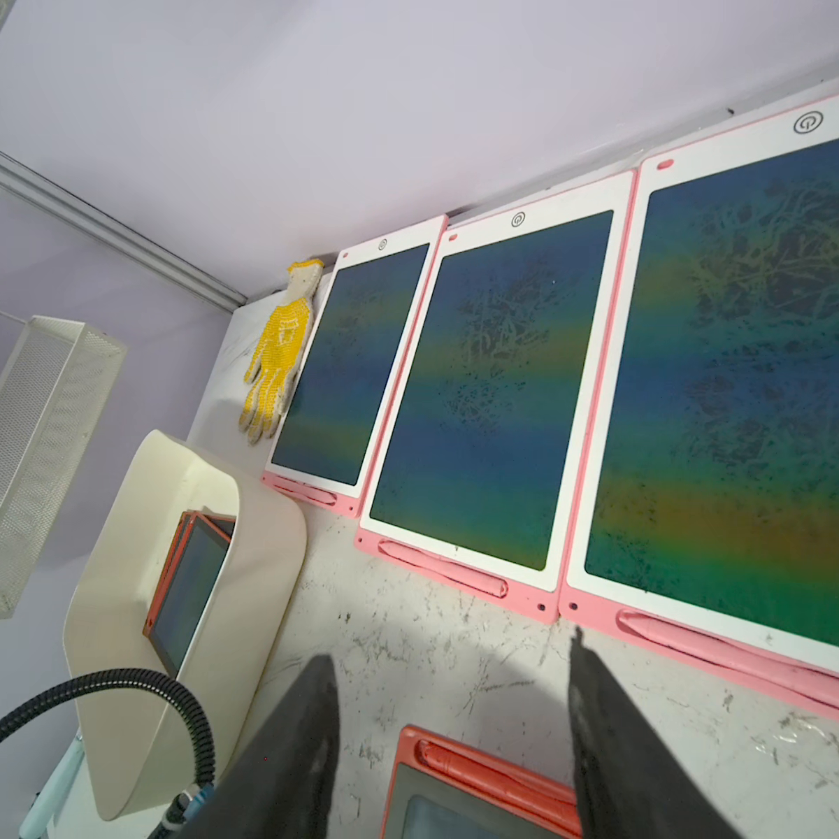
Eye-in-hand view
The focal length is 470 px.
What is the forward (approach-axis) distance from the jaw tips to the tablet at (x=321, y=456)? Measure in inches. 13.2 inches in the pointing direction.
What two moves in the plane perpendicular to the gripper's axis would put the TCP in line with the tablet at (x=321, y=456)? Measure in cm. It's 12.6 centimetres to the left and 15.9 centimetres down in the gripper's frame.
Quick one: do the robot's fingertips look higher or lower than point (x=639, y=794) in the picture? In the picture, the robot's fingertips appear higher than point (x=639, y=794).
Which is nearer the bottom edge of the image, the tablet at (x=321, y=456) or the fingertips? The fingertips are closer to the bottom edge than the tablet at (x=321, y=456).
